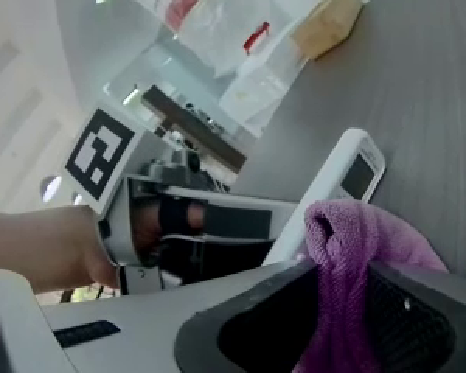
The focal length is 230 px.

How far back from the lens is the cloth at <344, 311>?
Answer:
9.9 cm
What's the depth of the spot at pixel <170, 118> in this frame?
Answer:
198.3 cm
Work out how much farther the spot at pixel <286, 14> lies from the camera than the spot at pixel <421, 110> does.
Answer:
49.3 cm
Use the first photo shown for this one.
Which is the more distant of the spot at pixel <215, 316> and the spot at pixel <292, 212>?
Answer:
The spot at pixel <292, 212>
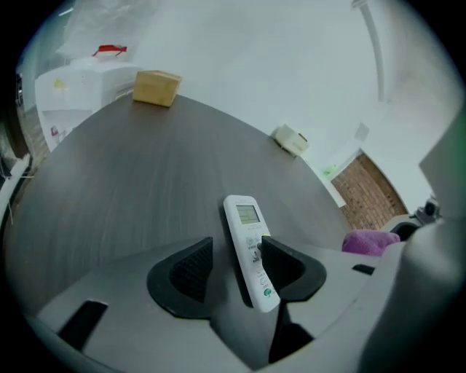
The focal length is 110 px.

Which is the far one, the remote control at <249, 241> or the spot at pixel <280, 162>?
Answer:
The spot at pixel <280, 162>
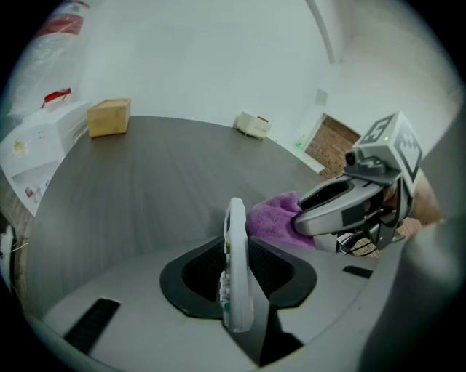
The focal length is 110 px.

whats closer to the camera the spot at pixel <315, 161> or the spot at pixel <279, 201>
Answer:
The spot at pixel <279, 201>
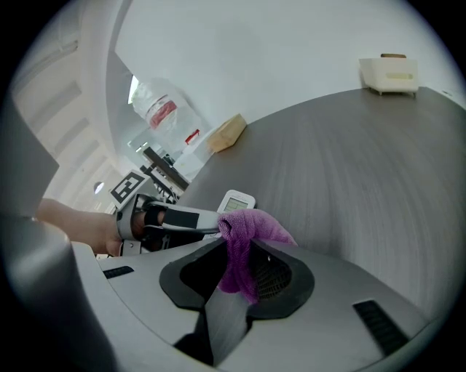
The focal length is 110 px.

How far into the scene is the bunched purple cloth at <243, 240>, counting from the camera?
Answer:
10.0 cm
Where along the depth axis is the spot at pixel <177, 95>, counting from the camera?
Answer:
46.9 cm
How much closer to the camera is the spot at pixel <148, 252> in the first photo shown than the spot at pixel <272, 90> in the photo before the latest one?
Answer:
50.0 cm
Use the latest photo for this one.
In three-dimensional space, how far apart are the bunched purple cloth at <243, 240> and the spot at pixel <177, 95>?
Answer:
74.4 cm
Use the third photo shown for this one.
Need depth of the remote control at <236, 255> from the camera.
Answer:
9.7 cm
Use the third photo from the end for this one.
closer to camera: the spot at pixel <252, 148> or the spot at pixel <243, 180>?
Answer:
The spot at pixel <243, 180>
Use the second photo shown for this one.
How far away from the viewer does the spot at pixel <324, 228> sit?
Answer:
27.5 cm
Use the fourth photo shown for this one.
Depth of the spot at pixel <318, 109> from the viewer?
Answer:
27.6 cm
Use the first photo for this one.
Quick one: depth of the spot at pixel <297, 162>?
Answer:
28.3 cm
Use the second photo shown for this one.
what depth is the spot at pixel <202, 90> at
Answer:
40.6 cm
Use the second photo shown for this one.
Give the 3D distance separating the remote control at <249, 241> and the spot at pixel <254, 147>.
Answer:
32.9 cm
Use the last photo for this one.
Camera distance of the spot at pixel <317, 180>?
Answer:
14.3 cm
